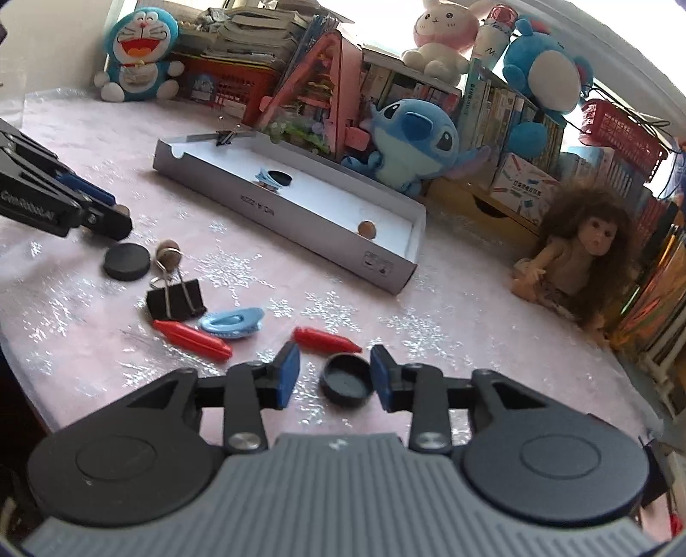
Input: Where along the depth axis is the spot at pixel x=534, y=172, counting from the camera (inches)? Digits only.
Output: 19.3
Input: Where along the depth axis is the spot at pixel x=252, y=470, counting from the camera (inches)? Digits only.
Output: 1.9
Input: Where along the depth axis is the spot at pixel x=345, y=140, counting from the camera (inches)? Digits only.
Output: 20.4
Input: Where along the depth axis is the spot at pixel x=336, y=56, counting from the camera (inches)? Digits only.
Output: 16.9
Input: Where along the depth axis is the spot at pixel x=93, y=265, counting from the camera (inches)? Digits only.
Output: 6.5
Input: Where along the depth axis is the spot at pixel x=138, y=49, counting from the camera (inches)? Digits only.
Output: 18.6
